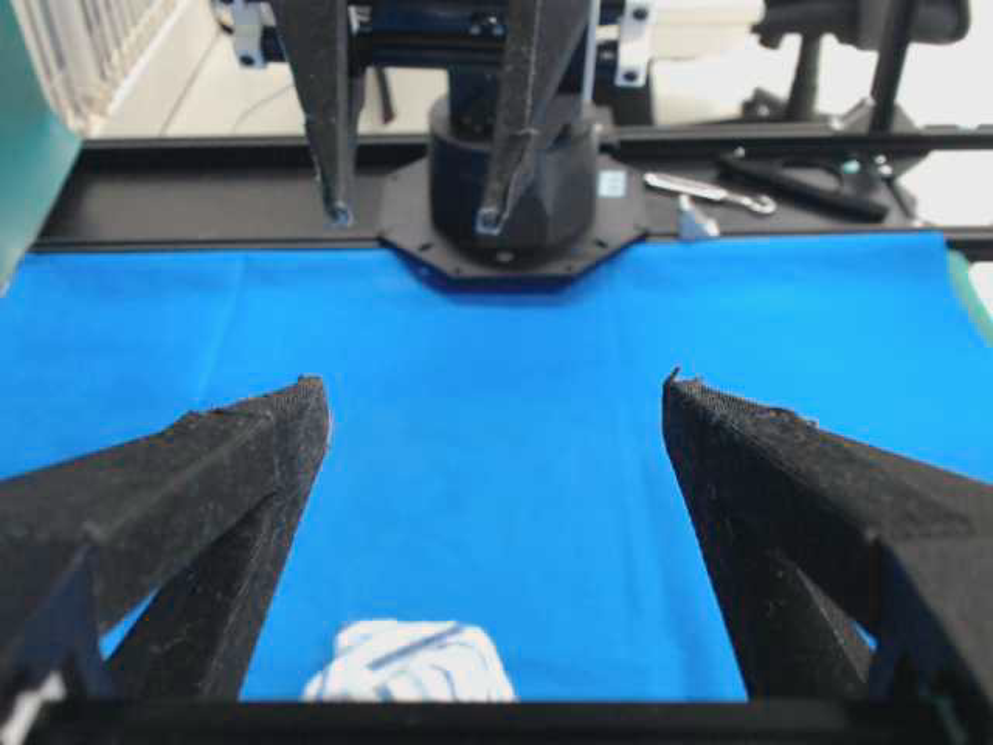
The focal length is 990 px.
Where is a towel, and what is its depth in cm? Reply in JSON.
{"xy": [411, 680], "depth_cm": 39.6}
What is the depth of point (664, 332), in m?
0.654
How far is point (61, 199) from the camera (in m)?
0.840
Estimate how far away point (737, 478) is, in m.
0.129
